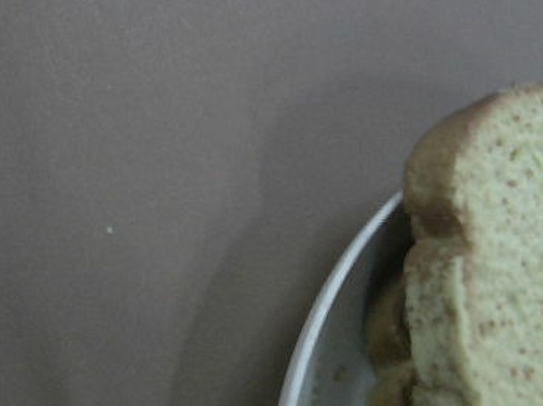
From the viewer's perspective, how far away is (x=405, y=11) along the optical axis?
0.219 meters

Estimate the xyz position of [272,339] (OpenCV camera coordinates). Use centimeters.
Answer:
(0.0, 3.5, 17.7)

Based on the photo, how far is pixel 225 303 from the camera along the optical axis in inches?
6.80

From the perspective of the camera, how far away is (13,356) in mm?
146

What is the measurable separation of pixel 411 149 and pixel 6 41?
118mm

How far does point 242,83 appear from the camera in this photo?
184 millimetres

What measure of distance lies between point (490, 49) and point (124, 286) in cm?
15.0

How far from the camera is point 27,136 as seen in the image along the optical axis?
0.153 metres

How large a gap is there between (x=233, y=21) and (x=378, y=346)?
0.097m

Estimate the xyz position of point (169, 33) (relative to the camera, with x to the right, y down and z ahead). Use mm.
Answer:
(-26, -44, 176)

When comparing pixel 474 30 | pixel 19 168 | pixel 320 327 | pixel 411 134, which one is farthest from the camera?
pixel 474 30

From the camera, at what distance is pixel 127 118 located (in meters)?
0.166

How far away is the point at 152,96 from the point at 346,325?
78 millimetres

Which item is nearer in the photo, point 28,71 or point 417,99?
point 28,71

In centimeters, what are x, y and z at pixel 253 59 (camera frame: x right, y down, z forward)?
(-0.5, -3.9, 18.7)

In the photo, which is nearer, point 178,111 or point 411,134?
point 178,111

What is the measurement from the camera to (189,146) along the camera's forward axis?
0.567ft

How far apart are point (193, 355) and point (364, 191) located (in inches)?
2.72

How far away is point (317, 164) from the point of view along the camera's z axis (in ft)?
0.632

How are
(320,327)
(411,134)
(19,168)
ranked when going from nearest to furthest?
(19,168) < (320,327) < (411,134)

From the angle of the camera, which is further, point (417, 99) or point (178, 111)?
point (417, 99)

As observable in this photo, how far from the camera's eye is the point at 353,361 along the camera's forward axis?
7.22 inches
